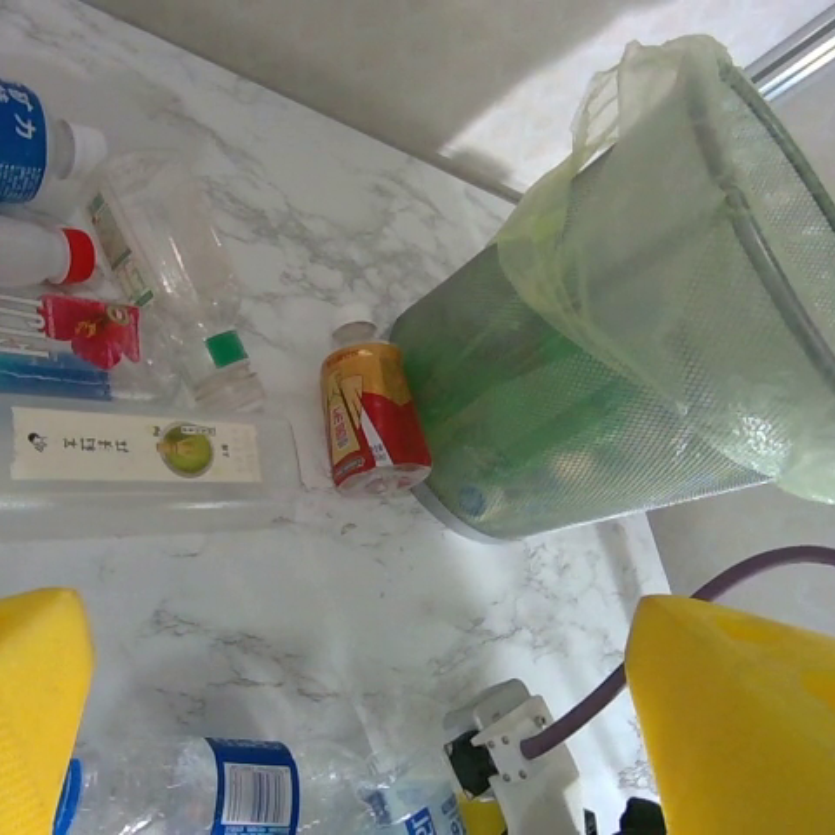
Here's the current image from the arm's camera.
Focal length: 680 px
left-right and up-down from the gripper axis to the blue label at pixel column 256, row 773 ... left by 4.6 cm, down by 21.6 cm
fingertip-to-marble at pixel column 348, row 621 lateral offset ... left by 0.8 cm
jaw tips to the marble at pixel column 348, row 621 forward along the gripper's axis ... 24.3 cm
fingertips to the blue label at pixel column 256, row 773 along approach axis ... 11.5 cm
